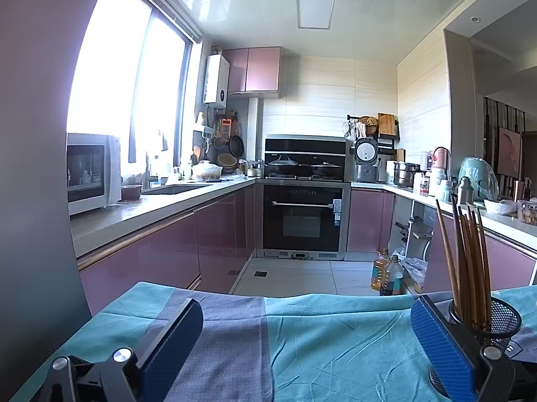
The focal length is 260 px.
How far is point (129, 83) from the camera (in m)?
1.181
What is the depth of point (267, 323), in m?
0.330
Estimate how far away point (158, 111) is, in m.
1.648
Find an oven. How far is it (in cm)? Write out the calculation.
Position in the image: (304, 215)
Edges: (257, 217), (348, 221)
Size in the image = sqrt((348 - 257)^2 + (221 - 217)^2) = 91 px
Physical size ≈ 85.7 cm
Depth = focal length * physical size / size in the image = 260 * 85.7 / 91 = 244.9 cm
